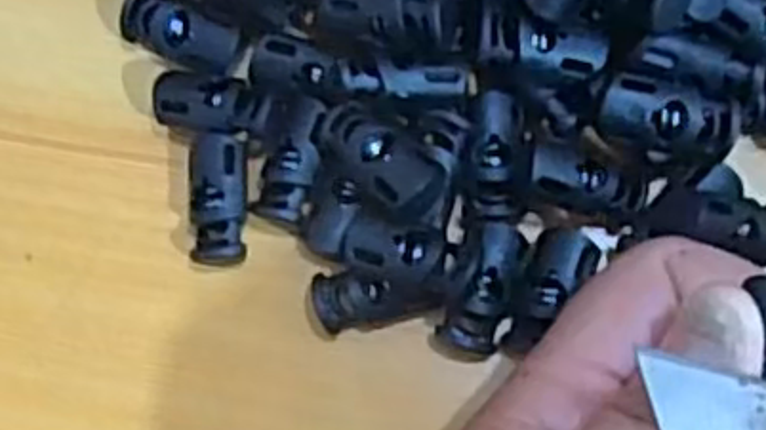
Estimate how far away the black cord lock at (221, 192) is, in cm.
25.2
